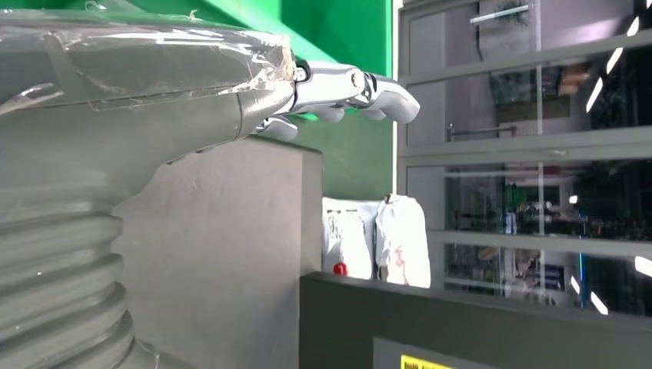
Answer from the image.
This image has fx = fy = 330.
Input: How far off is the spot at column 329, row 44 from whoever took this picture?
1. 90.8 cm 2. 41.9 cm
Output: 2. 41.9 cm
